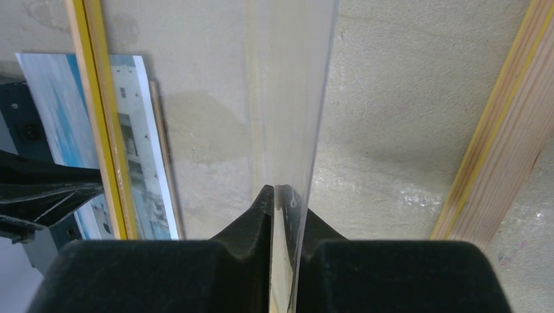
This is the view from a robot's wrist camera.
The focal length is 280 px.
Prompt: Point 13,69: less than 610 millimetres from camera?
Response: Yep

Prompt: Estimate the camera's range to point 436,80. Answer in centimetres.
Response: 12.8

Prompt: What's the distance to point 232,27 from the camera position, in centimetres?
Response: 17.9

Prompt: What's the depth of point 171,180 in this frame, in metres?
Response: 0.275

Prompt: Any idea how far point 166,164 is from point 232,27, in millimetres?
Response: 149

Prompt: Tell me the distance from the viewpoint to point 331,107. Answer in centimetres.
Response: 16.0

